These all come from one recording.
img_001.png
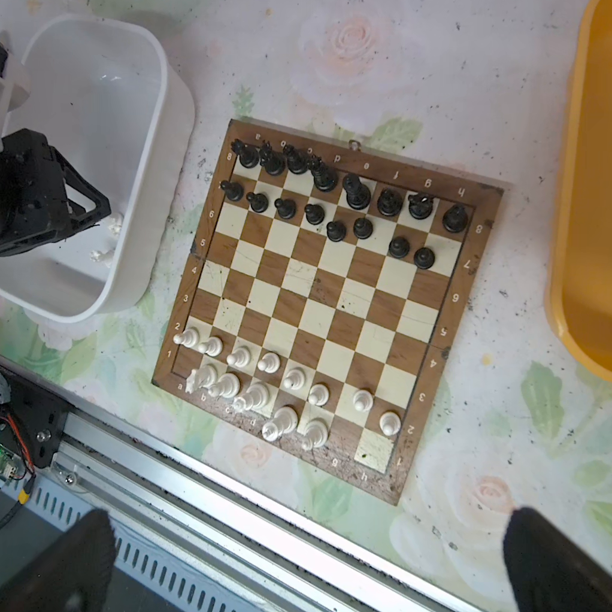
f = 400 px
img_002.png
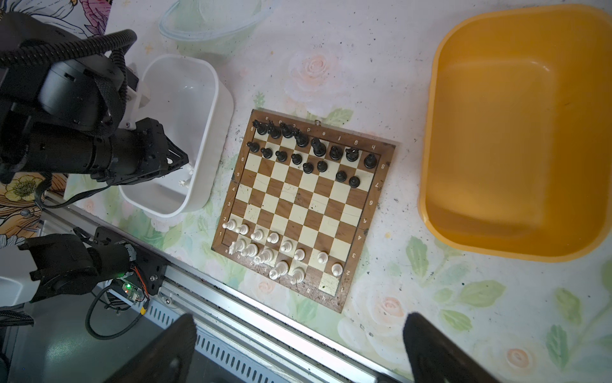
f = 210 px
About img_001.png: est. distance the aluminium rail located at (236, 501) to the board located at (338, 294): 20 cm
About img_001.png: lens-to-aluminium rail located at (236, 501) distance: 37 cm
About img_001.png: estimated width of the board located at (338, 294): 24 cm
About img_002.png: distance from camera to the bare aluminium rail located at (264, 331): 36 cm
